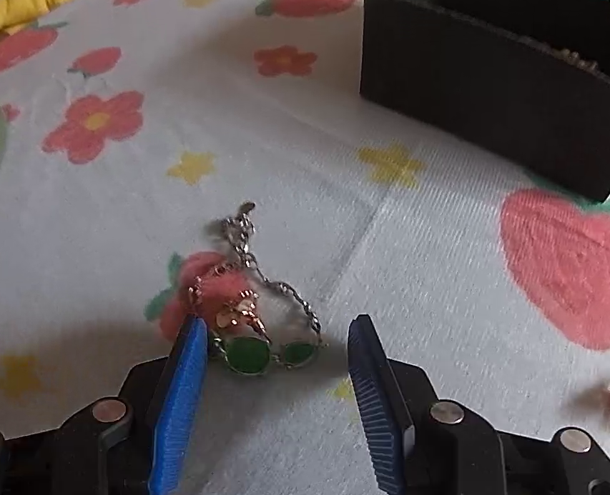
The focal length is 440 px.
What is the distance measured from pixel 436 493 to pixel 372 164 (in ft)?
0.44

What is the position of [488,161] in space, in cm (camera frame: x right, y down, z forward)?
(8.1, -3.7, 17.9)

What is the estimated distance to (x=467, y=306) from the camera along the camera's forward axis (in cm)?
14.0

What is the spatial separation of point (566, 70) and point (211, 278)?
0.15 meters

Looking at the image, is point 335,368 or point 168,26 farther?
point 168,26

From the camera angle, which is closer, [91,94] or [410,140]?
[410,140]

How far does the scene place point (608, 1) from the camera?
182 millimetres

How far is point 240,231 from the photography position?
0.16 meters

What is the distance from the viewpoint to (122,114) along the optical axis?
0.20 meters

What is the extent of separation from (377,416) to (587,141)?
13.8 centimetres

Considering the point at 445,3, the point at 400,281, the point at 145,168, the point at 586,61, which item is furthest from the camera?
the point at 445,3

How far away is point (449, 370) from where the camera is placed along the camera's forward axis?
127mm

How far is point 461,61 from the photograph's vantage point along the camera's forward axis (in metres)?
0.16

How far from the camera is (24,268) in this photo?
0.482 ft

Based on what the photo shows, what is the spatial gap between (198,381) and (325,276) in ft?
0.19

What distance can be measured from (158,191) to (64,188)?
0.05 meters

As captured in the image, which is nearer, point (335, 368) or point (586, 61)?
point (335, 368)

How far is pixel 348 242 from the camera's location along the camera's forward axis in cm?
15.5

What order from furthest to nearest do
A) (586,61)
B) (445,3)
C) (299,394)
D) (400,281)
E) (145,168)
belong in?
(445,3)
(586,61)
(145,168)
(400,281)
(299,394)

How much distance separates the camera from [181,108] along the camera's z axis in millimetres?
200

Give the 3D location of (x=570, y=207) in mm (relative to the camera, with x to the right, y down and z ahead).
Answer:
(114, -15, 164)

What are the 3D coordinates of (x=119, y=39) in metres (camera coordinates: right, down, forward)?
(-0.121, -0.136, 0.247)

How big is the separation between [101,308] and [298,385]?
0.234ft
